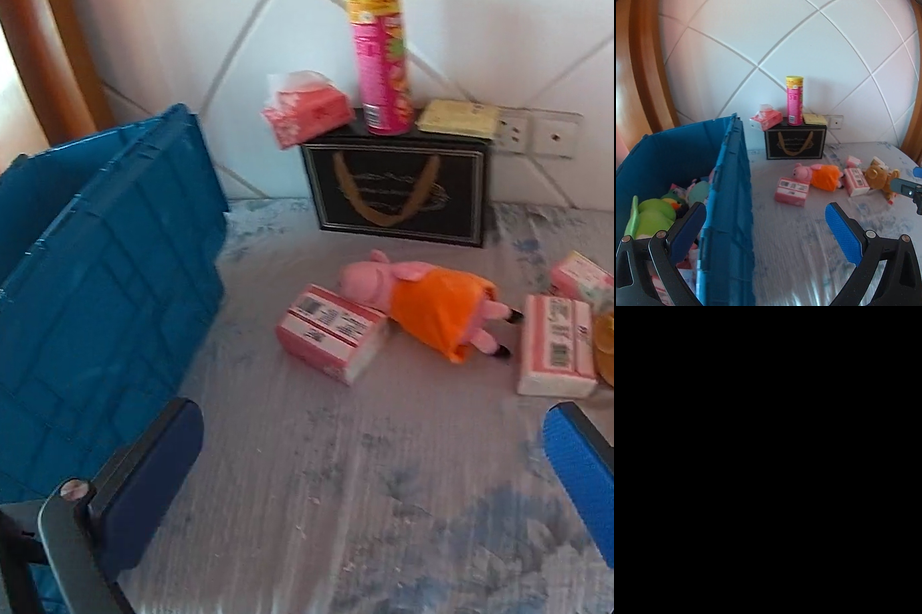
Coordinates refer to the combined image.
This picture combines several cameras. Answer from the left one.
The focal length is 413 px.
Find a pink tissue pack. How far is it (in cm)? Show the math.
Location: (333, 333)
Endpoints: (287, 309), (375, 355)
Span in the image = √((375 - 287)² + (355 - 309)²) = 99 px
Real span ≈ 12.7 cm
Distance from the camera = focal length · real span / span in the image = 413 · 12.7 / 99 = 53.0 cm
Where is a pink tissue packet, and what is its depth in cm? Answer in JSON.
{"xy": [306, 113], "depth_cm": 53.4}
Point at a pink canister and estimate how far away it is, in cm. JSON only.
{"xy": [381, 63], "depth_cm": 46.1}
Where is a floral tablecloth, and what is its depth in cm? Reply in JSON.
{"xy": [404, 500], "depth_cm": 38.8}
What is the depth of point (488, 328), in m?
0.52
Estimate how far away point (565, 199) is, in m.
0.67
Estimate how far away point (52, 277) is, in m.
0.26
